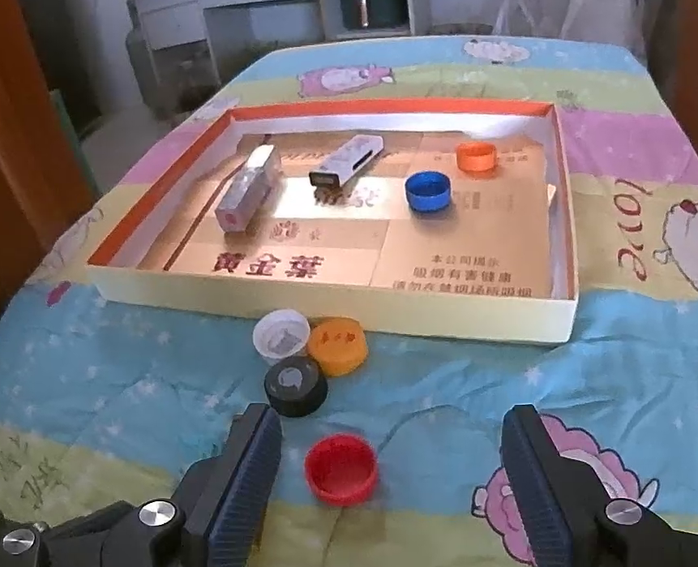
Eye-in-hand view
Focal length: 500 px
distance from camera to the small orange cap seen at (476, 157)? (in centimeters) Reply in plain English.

Looking through the camera, the small orange cap seen at (476, 157) is about 34.4 centimeters away.

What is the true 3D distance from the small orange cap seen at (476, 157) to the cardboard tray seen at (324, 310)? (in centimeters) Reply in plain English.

The direct distance between the small orange cap seen at (476, 157) and the cardboard tray seen at (324, 310) works out to 16.8 centimeters.

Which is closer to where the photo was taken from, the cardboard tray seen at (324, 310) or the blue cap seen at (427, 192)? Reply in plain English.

Between the cardboard tray seen at (324, 310) and the blue cap seen at (427, 192), the lens is nearest to the cardboard tray.

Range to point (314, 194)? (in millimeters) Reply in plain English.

The distance from the camera to point (314, 194) is 362 millimeters.

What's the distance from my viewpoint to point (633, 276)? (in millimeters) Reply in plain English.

The depth of point (633, 276) is 259 millimeters.

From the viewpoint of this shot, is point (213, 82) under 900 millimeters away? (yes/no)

no

